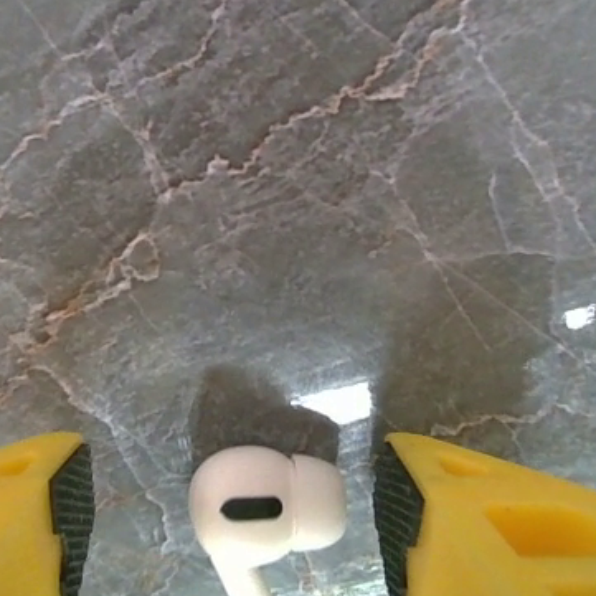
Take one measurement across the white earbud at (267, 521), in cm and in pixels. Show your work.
Real size ≈ 2.1 cm
Endpoints: (209, 553), (343, 481)
Size in the image = √((343 - 209)² + (553 - 481)²) = 152 px
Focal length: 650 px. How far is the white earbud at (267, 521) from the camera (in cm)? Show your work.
Distance = focal length × real size / size in the image = 650 × 2.1 / 152 = 9.0 cm
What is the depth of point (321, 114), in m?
0.076
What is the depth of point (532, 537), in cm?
7.1
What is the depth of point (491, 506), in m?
0.069
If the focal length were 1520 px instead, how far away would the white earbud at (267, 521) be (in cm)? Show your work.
Distance = focal length × real size / size in the image = 1520 × 2.1 / 152 = 21.0 cm
